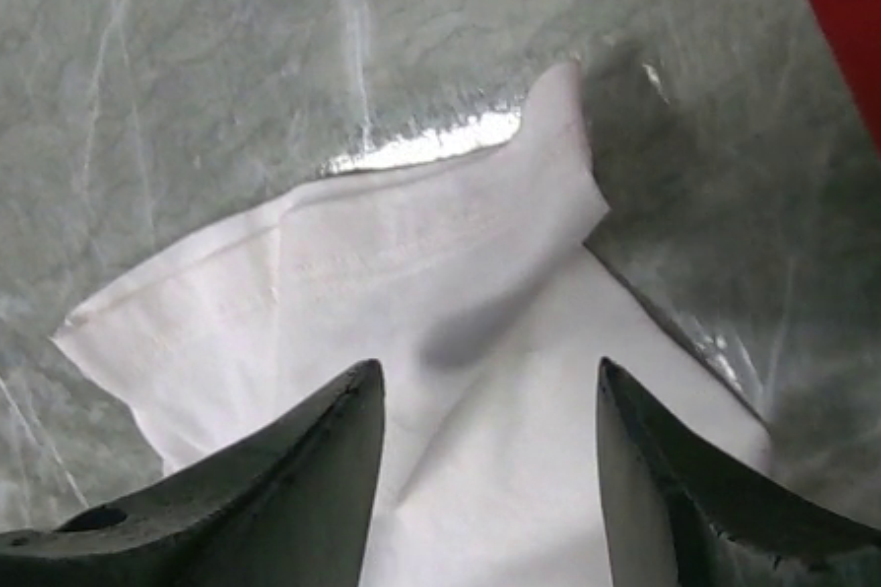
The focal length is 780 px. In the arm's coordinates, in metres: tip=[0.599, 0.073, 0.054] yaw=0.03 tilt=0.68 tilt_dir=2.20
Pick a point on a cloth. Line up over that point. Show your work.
Cloth: pixel (452, 272)
Spot straight below the gripper: (551, 321)
Gap right in the picture: about -0.022 m
Gap up in the picture: about 0.011 m
Picture right, in the arm's axes = (cos(yaw), sin(yaw)) = (cos(0.03), sin(0.03)) = (1.000, 0.030)
Picture up, in the arm's axes = (-sin(yaw), cos(yaw)) = (-0.030, 1.000)
Move = gap right * picture right + gap up * picture up = -0.022 * (1.000, 0.030) + 0.011 * (-0.030, 1.000) = (-0.022, 0.010) m
Goal = tip + move = (0.599, 0.073) + (-0.022, 0.010) = (0.577, 0.083) m
Distance to move = sqrt((-0.022)^2 + 0.010^2) = 0.024 m
Lined up already (within 0.02 m)? 0.024 >= 0.02, so no
